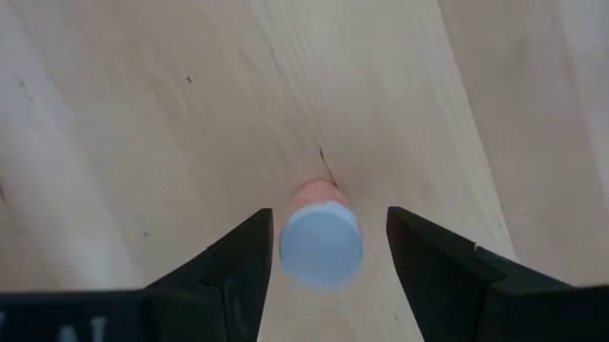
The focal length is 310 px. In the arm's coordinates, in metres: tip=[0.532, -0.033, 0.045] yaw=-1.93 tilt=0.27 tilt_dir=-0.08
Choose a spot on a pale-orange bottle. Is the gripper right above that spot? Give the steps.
Pale-orange bottle: at (320, 242)
Spot straight below the gripper: (334, 218)
Offset right in the picture ≈ -0.005 m
Offset up in the picture ≈ -0.004 m
Picture right, in the arm's axes = (cos(yaw), sin(yaw)) = (cos(-1.93), sin(-1.93)) = (-0.352, -0.936)
Picture up, in the arm's axes = (-sin(yaw), cos(yaw)) = (0.936, -0.352)
Move = offset right * picture right + offset up * picture up = -0.005 * (-0.352, -0.936) + (-0.004) * (0.936, -0.352) = (-0.002, 0.006) m
Target = tip + move = (0.532, -0.033) + (-0.002, 0.006) = (0.530, -0.027) m
Distance to move = sqrt((-0.002)^2 + 0.006^2) = 0.006 m
Lined up (within 0.02 m)? 0.006 < 0.02, so yes
